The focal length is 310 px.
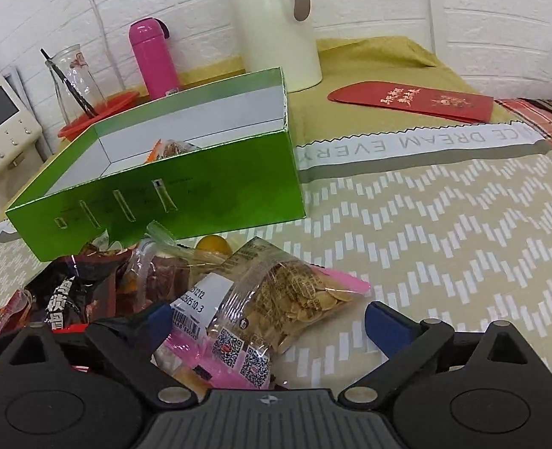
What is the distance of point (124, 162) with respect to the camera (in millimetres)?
403

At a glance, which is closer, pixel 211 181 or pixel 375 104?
pixel 211 181

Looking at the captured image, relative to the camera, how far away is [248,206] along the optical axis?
8.53 inches

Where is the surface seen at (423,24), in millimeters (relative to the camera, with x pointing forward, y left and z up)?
(484, -291, 392)

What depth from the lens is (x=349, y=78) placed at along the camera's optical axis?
0.483 meters

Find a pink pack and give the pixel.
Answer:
[200,349]

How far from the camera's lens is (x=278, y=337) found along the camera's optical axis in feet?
0.404

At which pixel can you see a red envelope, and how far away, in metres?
(409, 99), 0.357 metres

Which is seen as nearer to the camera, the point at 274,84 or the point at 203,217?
the point at 203,217

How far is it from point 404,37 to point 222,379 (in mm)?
636

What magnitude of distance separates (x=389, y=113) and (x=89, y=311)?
0.354 meters

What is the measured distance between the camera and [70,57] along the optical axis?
42.9 cm

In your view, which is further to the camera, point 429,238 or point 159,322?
point 429,238

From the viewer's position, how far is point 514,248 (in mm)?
157

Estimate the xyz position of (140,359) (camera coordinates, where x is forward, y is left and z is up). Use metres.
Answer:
(0.067, 0.033, -0.033)

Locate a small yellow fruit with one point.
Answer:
(213, 243)

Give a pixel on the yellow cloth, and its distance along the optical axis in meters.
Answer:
(375, 62), 0.516 meters

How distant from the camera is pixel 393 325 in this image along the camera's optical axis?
0.343 ft

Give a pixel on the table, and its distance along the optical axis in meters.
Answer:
[460, 246], 0.172 meters

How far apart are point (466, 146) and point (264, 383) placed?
26.8cm

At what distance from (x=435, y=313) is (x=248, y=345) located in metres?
0.096

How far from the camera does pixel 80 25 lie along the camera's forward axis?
491mm
